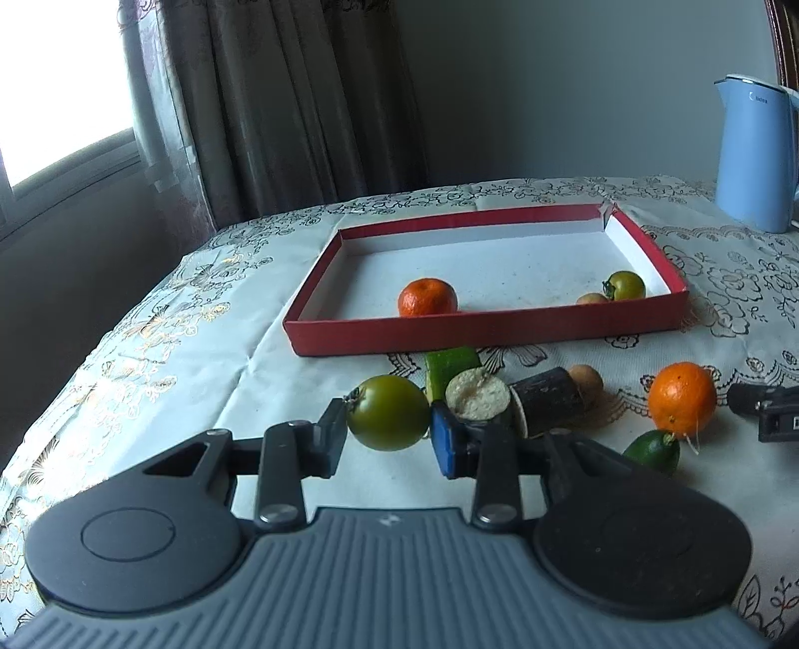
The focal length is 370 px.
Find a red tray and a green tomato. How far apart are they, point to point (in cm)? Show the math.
Red tray: at (500, 334), depth ≈ 24.9 cm
Green tomato: at (388, 420), depth ≈ 13.5 cm
Difference in the image plane ≈ 8.1 cm
Depth difference = 24.9 − 13.5 = 11.4 cm
Straight-line distance = √(difference in the image plane² + depth difference²) = √(8.1² + 11.4²) = 14.0 cm
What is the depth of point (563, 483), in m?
0.07
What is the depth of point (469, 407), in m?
0.19
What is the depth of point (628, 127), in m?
0.86
